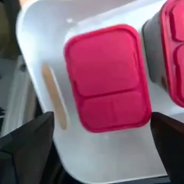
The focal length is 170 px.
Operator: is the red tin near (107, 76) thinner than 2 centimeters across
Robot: No
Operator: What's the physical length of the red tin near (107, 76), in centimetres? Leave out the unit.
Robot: 6.5
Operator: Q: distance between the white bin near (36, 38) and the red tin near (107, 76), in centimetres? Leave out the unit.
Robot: 6.2
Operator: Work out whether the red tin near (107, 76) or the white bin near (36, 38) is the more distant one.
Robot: white bin
